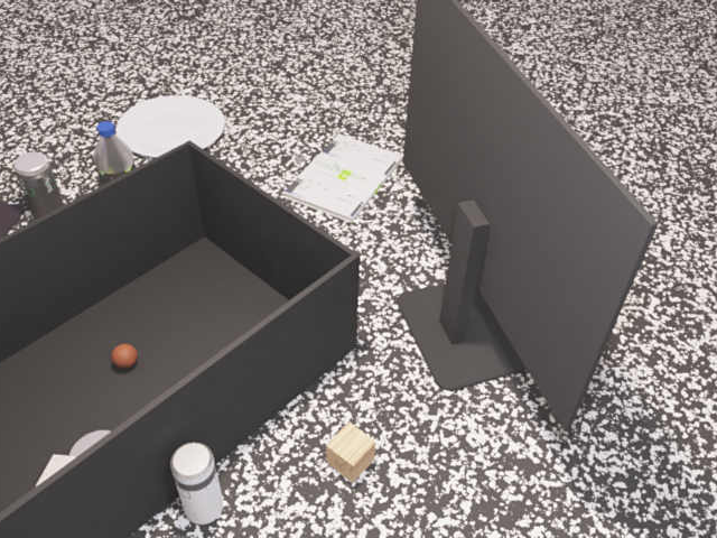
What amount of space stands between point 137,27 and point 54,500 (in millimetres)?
1472

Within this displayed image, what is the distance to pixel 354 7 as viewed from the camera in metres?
2.094

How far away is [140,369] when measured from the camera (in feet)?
3.927

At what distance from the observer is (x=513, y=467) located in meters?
1.091

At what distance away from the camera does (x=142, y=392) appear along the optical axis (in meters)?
1.166

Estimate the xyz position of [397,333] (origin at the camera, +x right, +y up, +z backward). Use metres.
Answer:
(0.067, -0.111, -1.265)

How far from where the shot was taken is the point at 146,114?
66.18 inches

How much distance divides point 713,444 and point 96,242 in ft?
3.398

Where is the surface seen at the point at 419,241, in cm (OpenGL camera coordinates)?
(11.9, 5.3, -142.7)

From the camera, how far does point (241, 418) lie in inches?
42.13

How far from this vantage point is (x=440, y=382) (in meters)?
1.183

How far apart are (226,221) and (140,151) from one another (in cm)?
38.3

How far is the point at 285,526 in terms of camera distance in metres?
1.021

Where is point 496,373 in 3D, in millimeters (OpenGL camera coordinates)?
(227, -172, -1198)

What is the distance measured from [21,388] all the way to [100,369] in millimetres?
118

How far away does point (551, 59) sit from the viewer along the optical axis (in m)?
1.923

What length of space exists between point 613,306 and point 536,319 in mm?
190
